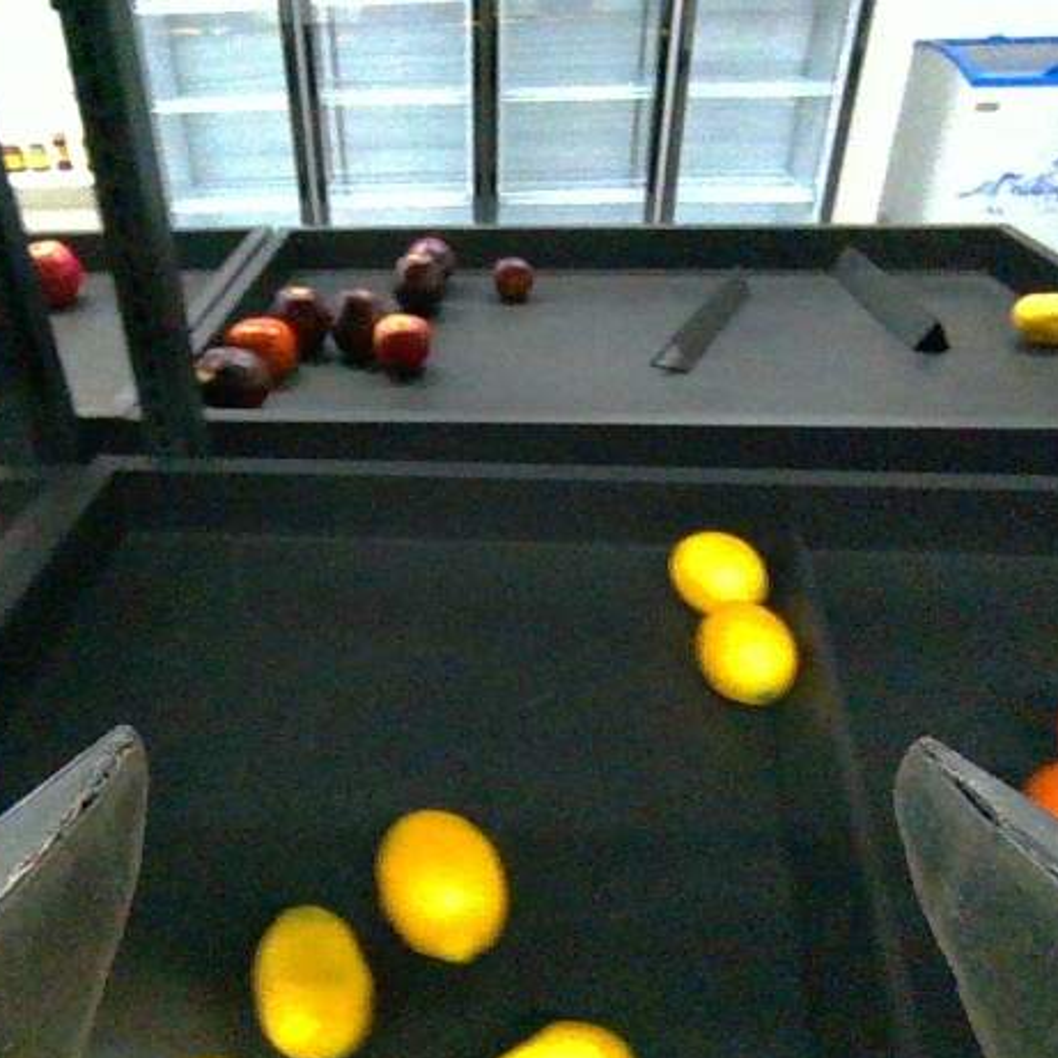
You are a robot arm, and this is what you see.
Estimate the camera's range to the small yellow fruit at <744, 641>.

About 0.667 m.

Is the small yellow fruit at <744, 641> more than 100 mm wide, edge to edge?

No.

